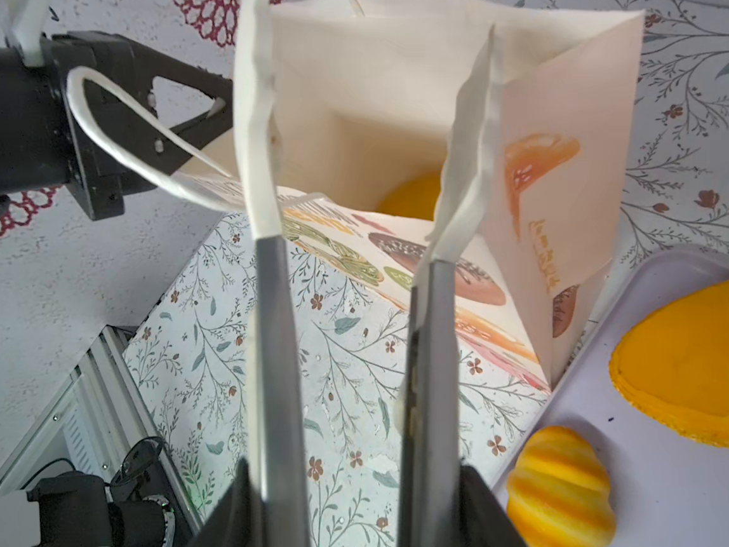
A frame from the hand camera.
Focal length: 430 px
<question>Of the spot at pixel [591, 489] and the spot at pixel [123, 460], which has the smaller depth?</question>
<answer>Pretty sure it's the spot at pixel [591, 489].</answer>
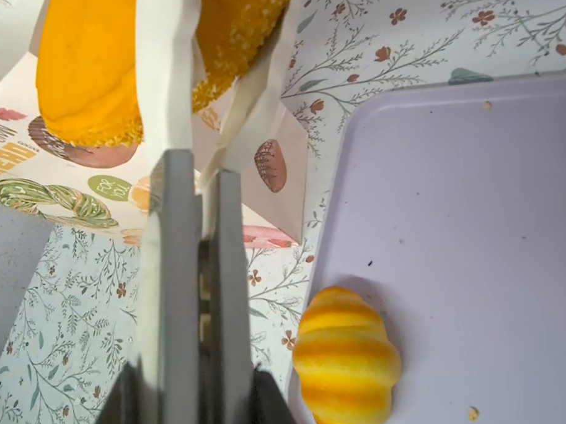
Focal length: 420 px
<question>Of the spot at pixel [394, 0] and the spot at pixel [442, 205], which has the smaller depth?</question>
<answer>Pretty sure it's the spot at pixel [442, 205].</answer>
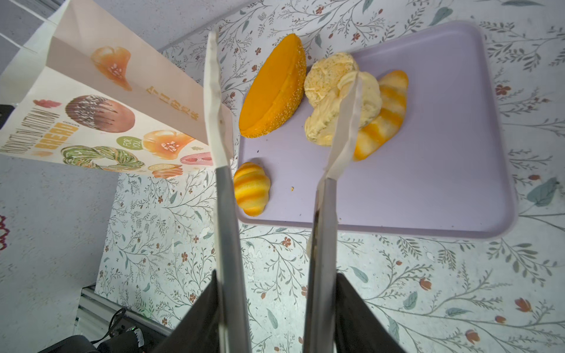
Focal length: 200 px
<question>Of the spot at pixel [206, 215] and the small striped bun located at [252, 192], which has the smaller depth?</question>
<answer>Pretty sure it's the small striped bun located at [252, 192].</answer>
